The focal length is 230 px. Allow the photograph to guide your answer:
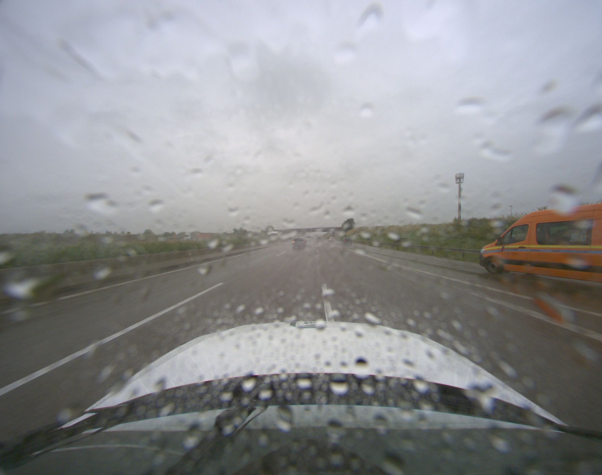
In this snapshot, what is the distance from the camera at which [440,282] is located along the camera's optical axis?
7.09m

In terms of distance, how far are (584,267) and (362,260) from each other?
8510 mm

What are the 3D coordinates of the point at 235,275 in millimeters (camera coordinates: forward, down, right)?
(9223, 1601, -2872)

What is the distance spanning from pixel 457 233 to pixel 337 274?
2192cm

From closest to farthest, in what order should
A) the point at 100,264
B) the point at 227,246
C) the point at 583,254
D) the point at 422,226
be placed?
the point at 583,254 < the point at 100,264 < the point at 227,246 < the point at 422,226

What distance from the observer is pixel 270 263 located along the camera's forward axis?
13503mm

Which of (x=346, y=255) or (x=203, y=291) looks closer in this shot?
(x=203, y=291)

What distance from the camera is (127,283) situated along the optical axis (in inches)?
316

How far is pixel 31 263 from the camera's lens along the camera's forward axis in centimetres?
677

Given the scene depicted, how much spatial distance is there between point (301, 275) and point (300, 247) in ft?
59.7

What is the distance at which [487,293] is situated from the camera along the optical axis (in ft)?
18.8

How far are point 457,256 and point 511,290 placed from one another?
507 inches

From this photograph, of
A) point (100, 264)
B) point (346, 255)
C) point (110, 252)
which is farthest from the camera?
point (346, 255)

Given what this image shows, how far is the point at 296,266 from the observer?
38.3ft

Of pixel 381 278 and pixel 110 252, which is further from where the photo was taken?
pixel 110 252

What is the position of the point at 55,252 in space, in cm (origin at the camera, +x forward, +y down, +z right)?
(748, 55, -831)

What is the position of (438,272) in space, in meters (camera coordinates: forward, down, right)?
(9.22, 1.47, 5.47)

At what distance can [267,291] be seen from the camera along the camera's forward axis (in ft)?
20.7

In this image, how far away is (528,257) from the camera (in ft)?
27.0

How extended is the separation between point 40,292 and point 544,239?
1595cm

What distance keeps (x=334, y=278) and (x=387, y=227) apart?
160 ft

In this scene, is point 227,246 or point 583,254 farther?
point 227,246

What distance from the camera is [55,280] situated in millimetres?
7000
